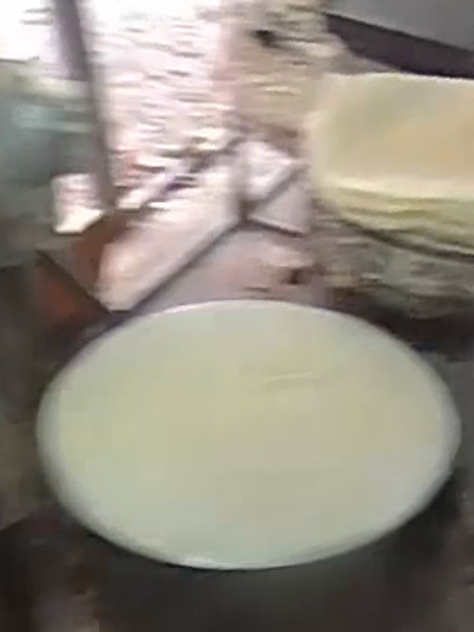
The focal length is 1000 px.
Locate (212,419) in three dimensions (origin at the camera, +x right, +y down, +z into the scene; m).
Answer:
(-0.023, 0.097, 0.932)

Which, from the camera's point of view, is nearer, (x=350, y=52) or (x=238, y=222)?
(x=350, y=52)

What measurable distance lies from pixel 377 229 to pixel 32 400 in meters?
0.50

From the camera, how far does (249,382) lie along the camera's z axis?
3.310 ft

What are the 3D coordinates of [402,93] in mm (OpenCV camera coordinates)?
(230, -307, 1401)

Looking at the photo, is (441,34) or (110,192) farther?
(110,192)

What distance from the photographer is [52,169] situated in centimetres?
124.0

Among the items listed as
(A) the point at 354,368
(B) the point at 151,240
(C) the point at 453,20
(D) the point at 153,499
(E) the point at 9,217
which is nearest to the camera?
(D) the point at 153,499

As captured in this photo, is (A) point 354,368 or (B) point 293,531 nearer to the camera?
(B) point 293,531

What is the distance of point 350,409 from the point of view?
38.02 inches

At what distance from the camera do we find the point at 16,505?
135.1 cm

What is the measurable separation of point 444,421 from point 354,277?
379 mm

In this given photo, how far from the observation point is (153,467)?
2.831 feet

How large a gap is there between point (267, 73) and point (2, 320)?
0.82m

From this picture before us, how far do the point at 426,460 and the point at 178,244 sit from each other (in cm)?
187.5

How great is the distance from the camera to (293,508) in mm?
863

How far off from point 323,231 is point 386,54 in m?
0.73

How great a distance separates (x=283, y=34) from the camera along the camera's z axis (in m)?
1.98

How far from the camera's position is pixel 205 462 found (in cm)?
88.2

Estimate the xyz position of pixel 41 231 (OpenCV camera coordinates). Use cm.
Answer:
(-23.0, -9.8, 123.3)

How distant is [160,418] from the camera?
0.93 metres

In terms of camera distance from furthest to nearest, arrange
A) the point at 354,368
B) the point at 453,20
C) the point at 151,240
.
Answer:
the point at 151,240 → the point at 453,20 → the point at 354,368

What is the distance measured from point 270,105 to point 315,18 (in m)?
0.33
